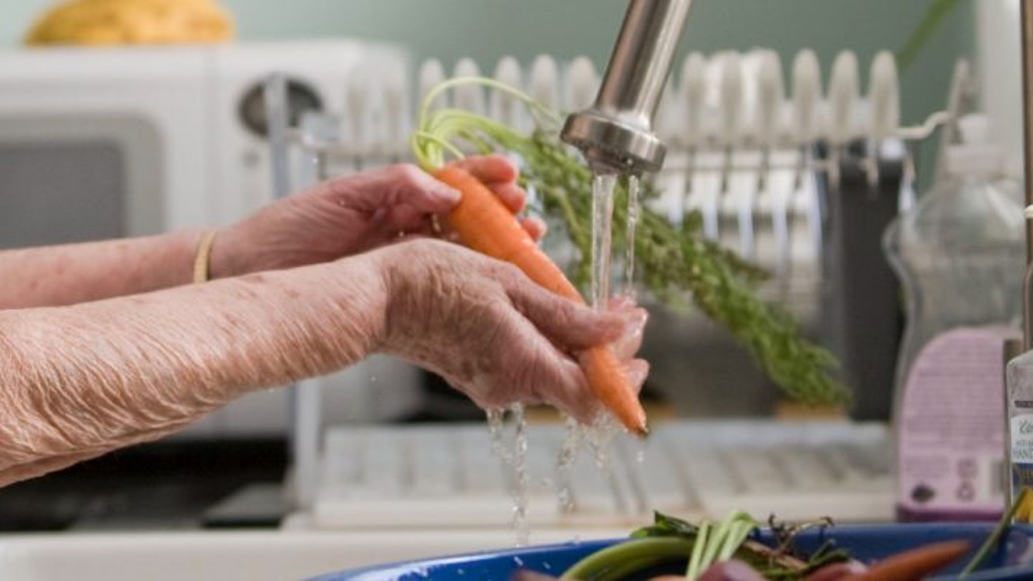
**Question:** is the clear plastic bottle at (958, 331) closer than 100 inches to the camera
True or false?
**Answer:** true

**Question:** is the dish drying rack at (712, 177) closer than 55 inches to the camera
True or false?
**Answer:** false

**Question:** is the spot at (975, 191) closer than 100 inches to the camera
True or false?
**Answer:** true

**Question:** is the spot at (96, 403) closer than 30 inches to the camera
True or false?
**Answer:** false

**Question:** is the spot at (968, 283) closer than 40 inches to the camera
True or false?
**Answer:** false

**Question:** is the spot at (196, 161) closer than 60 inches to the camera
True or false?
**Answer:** false

